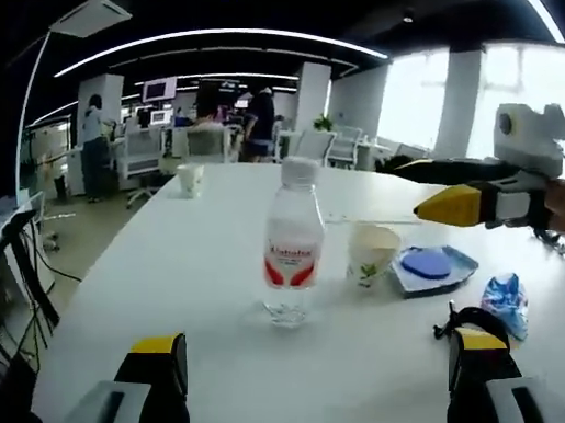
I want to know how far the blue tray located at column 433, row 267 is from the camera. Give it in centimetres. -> 32.9 cm
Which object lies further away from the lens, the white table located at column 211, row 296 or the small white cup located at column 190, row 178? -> the small white cup
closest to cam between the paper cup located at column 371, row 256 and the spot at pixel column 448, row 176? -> the spot at pixel column 448, row 176
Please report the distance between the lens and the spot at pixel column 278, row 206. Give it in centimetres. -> 19.4 cm
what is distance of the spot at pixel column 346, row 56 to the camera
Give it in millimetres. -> 4415 mm
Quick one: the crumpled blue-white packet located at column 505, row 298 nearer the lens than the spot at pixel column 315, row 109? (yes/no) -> yes
